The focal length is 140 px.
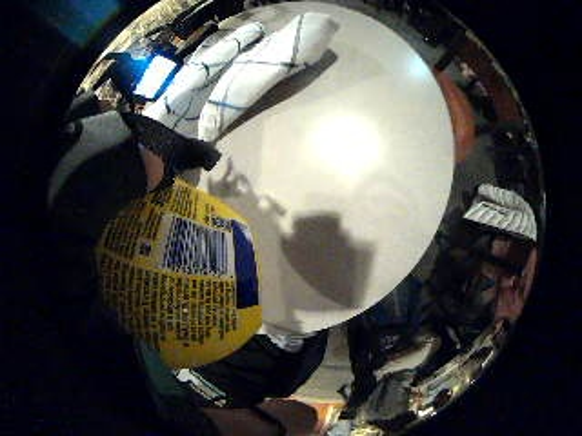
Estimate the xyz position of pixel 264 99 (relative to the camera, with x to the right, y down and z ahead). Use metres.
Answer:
(-0.035, -0.128, 0.128)

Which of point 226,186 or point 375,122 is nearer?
point 375,122

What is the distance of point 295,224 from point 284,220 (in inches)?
0.48

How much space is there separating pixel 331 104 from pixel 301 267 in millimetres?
178

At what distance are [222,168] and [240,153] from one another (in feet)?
0.103

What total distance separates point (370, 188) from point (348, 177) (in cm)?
2.3

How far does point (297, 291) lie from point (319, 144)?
0.168m

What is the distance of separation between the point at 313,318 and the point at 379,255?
124mm

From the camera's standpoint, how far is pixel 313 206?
13.4 centimetres

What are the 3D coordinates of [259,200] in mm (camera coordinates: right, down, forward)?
(-40, -10, 148)

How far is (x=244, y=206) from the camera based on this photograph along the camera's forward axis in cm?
15.3

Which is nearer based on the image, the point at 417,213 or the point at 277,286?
the point at 417,213

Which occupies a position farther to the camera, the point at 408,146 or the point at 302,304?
the point at 302,304

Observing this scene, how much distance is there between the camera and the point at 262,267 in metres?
0.158

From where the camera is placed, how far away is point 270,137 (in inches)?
5.28

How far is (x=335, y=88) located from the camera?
109mm

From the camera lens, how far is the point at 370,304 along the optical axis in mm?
134

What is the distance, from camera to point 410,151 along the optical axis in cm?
10.2

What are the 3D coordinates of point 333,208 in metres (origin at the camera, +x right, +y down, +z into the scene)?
(0.037, -0.002, 0.129)

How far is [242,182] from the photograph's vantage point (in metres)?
0.150

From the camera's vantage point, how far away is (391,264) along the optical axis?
0.122 meters
